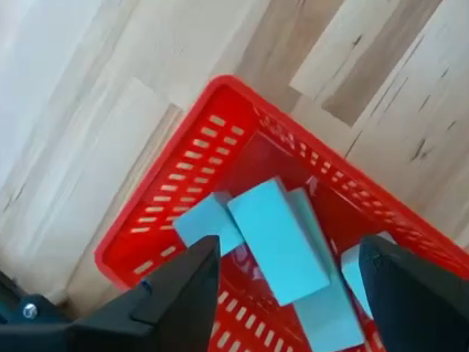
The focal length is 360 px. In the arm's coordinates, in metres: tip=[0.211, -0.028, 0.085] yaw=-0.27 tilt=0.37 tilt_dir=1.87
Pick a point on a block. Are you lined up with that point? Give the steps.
Block: pixel (273, 231)
Spot straight below the gripper: (313, 221)
Error right in the image ≈ -0.019 m
Error up in the image ≈ -0.004 m
Image right, in the arm's axes = (cos(yaw), sin(yaw)) = (cos(-0.27), sin(-0.27)) = (0.964, -0.267)
Image up, in the arm's axes = (-sin(yaw), cos(yaw)) = (0.267, 0.964)
Move = error right × image right + error up × image up = -0.019 × (0.964, -0.267) + (-0.004) × (0.267, 0.964) = (-0.019, 0.001) m
New position = tip + move = (0.211, -0.028) + (-0.019, 0.001) = (0.192, -0.027) m
Distance to move = √((-0.019)² + 0.001²) = 0.019 m
Lined up (within 0.02 m)? 0.019 < 0.02, so yes
